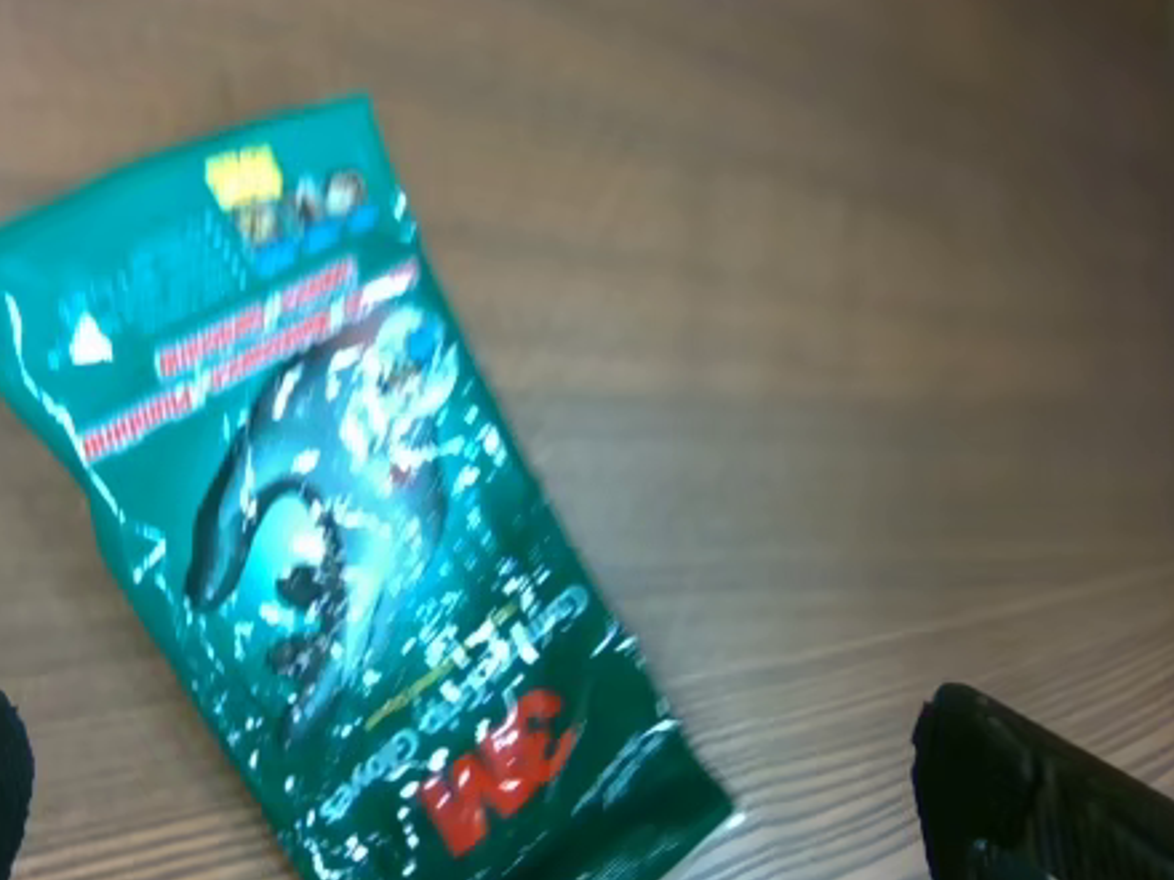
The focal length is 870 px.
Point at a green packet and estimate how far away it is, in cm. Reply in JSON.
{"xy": [198, 313], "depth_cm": 24.3}
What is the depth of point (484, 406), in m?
0.301
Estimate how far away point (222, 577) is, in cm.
24.4
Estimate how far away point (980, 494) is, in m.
0.481
